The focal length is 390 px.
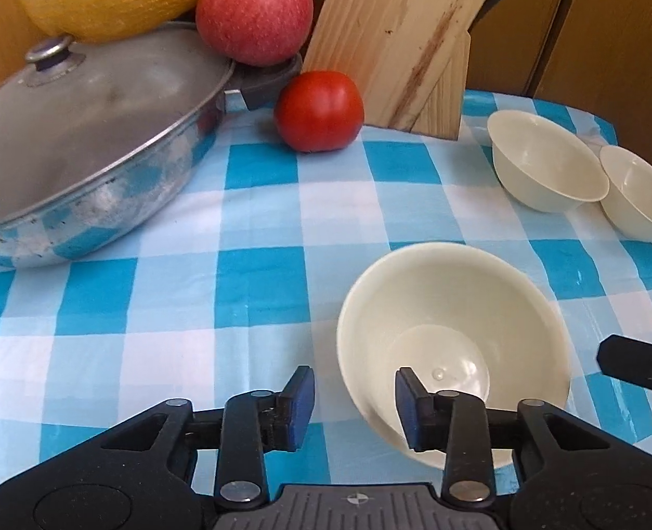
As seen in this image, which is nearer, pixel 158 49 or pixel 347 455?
pixel 347 455

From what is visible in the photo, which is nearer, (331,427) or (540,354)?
(540,354)

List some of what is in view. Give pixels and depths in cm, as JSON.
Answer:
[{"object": "wooden knife block", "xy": [410, 34], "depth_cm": 26.1}, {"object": "red apple", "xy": [253, 7], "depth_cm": 19.8}, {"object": "tomato", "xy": [318, 108], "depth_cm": 26.7}, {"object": "lidded steel pan", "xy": [82, 154], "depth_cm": 27.9}]

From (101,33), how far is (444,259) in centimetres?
26.9

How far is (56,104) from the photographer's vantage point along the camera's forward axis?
27.5 cm

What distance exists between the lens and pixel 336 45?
0.908 ft

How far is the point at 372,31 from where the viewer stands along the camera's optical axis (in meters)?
0.26

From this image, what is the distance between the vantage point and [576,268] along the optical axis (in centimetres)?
25.4

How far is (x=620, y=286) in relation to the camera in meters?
0.25

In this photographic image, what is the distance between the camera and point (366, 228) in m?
0.26

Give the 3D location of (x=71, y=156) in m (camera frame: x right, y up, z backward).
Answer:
(-0.223, 0.097, -0.278)

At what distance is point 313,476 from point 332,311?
9.3cm

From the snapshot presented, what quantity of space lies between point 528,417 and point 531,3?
1.373 ft

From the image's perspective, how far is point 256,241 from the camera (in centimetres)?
25.1

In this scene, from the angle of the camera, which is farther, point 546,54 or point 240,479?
point 546,54

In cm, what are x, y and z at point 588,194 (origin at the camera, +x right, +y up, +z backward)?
(21.1, 6.1, -26.1)

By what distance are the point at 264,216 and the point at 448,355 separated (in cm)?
15.3

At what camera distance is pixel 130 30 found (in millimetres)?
216
